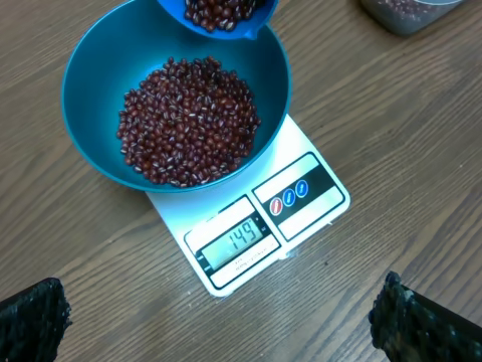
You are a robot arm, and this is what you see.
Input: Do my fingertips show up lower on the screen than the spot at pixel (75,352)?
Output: No.
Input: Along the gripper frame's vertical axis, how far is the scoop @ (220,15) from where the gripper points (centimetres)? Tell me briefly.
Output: Move 7.7 cm up.
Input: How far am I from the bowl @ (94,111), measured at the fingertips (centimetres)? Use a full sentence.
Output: The distance separating the bowl @ (94,111) from the fingertips is 22.7 cm.
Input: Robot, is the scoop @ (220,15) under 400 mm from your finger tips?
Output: yes
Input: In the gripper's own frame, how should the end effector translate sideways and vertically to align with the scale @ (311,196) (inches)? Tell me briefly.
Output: You'd move 3.0 in right and 2.8 in down.
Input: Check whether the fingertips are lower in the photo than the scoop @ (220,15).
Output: Yes.
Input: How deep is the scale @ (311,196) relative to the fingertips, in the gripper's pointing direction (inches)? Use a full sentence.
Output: To be level with the scale @ (311,196), the gripper must still advance 7.5 in.
